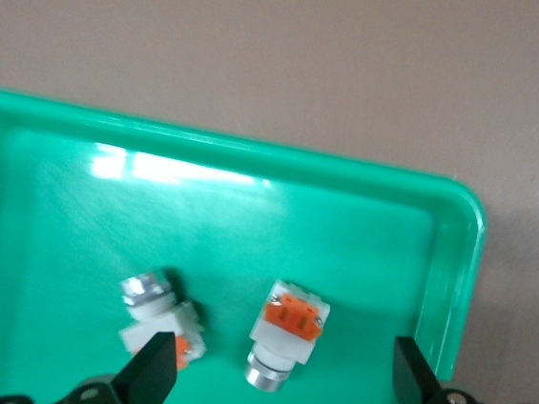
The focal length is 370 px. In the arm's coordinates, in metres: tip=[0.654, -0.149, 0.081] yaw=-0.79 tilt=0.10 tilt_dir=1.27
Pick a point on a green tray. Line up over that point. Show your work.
Green tray: at (111, 196)
Where the gripper would land: (295, 323)
Error right in the picture: about -0.126 m
Error up in the picture: about 0.079 m
Picture right, in the arm's axes = (cos(yaw), sin(yaw)) = (cos(-0.79), sin(-0.79)) = (0.704, -0.710)
Picture up, in the arm's axes = (-sin(yaw), cos(yaw)) = (0.710, 0.704)
Move = error right * picture right + error up * picture up = -0.126 * (0.704, -0.710) + 0.079 * (0.710, 0.704) = (-0.033, 0.145) m
Goal = tip + move = (0.654, -0.149) + (-0.033, 0.145) = (0.621, -0.004) m
Length of the move = sqrt((-0.033)^2 + 0.145^2) = 0.149 m
Lined up to begin with (within 0.02 m)? 0.149 >= 0.02, so no
